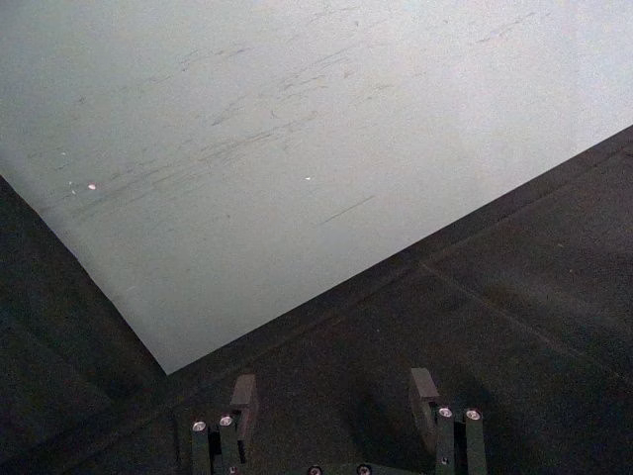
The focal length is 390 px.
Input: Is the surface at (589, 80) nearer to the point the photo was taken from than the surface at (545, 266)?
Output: nope
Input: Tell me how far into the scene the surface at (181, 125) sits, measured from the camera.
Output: 603 mm
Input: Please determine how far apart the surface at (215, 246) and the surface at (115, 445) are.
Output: 387 mm
